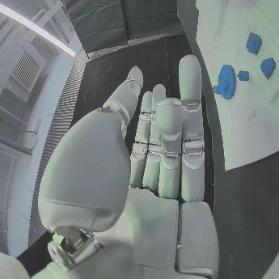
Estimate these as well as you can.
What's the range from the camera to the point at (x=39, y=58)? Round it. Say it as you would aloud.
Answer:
one hundred thirty-four centimetres
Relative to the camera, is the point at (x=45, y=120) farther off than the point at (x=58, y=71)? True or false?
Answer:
false
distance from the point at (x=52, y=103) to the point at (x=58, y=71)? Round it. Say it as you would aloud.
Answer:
sixty-four centimetres
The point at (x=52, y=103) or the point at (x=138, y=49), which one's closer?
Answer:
the point at (x=138, y=49)
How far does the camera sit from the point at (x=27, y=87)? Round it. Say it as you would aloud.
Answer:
one hundred twenty-four centimetres
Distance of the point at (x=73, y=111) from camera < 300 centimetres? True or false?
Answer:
true
